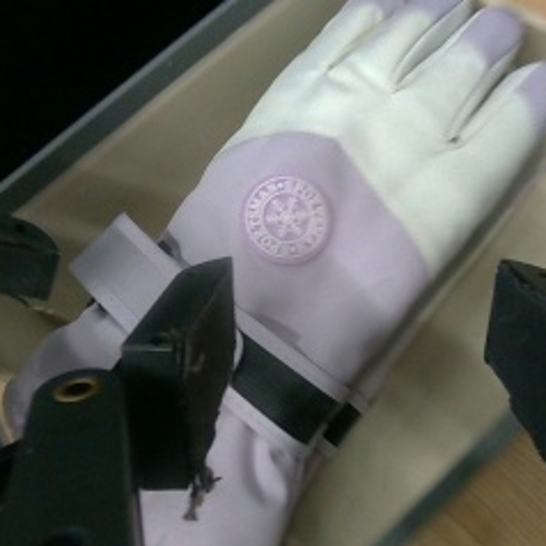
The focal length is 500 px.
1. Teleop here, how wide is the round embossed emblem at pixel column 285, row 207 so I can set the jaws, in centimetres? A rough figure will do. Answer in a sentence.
The real width of the round embossed emblem at pixel column 285, row 207 is roughly 3 cm.
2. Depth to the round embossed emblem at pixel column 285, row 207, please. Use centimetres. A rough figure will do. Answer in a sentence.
The round embossed emblem at pixel column 285, row 207 appears at a camera distance of 17 cm.
